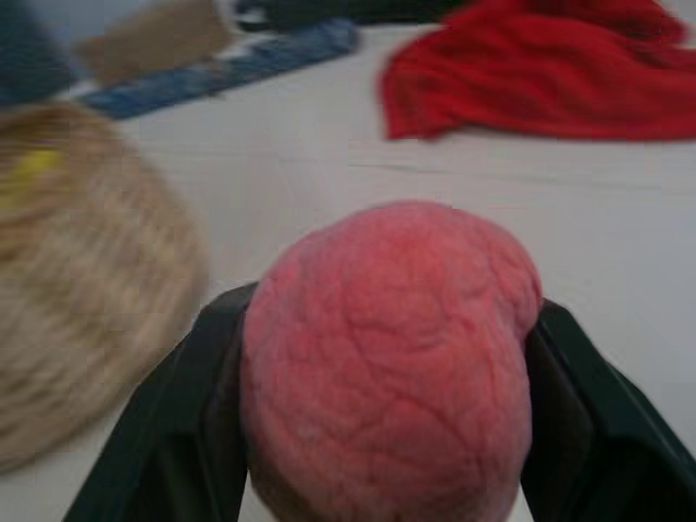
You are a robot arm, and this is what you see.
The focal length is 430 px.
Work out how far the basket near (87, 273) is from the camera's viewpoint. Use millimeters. Approx. 187 millimeters.
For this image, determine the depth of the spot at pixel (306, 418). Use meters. Approx. 0.060 meters.
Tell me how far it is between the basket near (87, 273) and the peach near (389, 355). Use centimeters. Approx. 17.5 centimeters.
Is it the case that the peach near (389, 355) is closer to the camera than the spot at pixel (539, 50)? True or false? True.
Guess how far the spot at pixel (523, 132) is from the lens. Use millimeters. Approx. 339 millimeters.
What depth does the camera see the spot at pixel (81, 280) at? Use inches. Approx. 7.3 inches.
